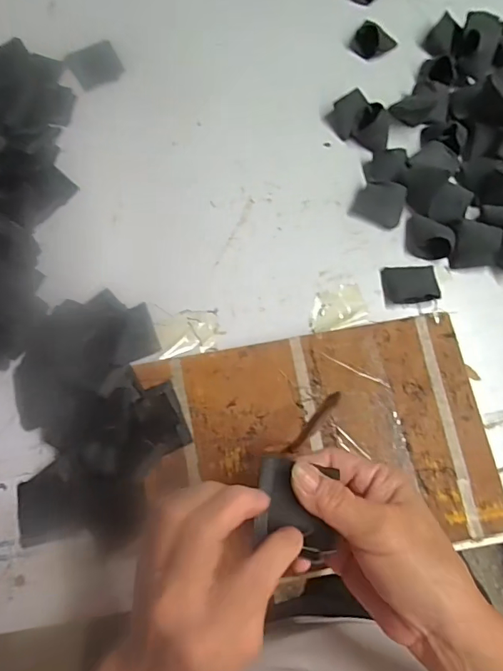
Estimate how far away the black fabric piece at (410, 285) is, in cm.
41.3
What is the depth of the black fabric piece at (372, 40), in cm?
48.2
